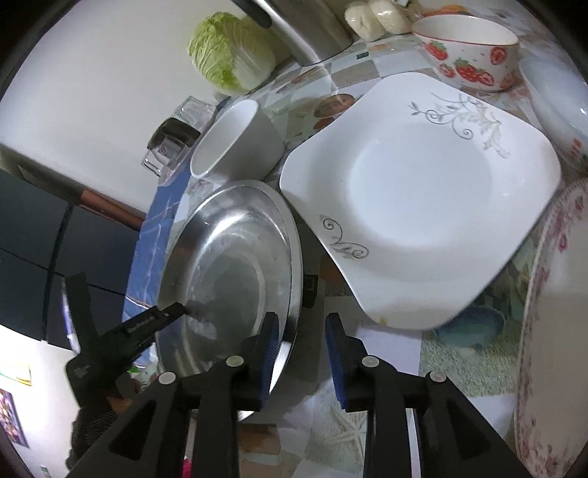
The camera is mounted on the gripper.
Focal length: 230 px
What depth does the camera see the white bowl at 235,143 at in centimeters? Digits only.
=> 18.5
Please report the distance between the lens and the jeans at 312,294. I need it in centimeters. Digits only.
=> not in frame
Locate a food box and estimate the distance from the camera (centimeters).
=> food box not visible
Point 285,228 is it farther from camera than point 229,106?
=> no
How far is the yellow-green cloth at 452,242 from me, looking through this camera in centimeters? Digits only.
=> yellow-green cloth not visible
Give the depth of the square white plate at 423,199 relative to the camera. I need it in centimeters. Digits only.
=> 12.5
